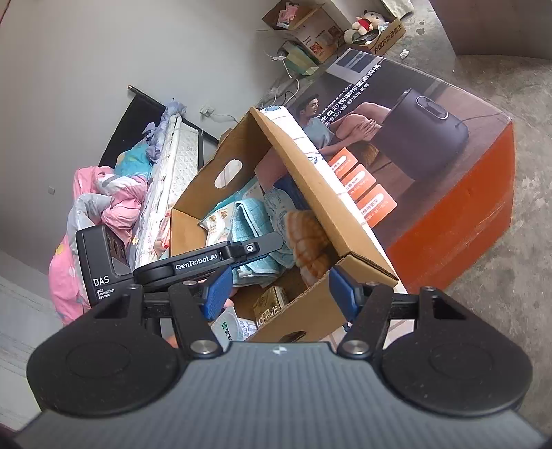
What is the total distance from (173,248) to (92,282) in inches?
11.12

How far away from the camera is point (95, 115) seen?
1650 millimetres

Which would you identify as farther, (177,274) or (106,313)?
(177,274)

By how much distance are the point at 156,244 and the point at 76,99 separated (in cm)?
180.9

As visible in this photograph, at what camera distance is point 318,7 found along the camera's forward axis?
118.5 cm

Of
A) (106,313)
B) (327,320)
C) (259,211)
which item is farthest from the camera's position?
(259,211)

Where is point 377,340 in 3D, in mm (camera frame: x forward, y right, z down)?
(59, 26, 35)

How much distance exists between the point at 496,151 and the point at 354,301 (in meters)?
0.348

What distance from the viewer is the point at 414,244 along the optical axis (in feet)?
1.099

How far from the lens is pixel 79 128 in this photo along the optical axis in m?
1.654

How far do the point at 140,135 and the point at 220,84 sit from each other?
0.771m

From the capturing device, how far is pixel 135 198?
1264 mm

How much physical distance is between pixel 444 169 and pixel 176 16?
1967mm

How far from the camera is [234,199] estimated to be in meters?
0.555

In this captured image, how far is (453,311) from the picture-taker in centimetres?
6.8

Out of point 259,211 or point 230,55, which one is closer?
point 259,211

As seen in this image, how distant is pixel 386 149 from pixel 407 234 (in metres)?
0.156

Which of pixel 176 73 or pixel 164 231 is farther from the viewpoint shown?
pixel 176 73

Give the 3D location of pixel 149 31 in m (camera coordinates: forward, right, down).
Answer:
(1.377, -0.956, -1.305)

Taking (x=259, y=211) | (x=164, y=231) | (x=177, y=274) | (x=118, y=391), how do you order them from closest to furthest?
(x=118, y=391)
(x=177, y=274)
(x=259, y=211)
(x=164, y=231)

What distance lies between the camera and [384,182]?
38.0cm

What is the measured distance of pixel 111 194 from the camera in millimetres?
1192

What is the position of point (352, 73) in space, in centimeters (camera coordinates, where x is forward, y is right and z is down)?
(56.2, 18.1, -33.8)
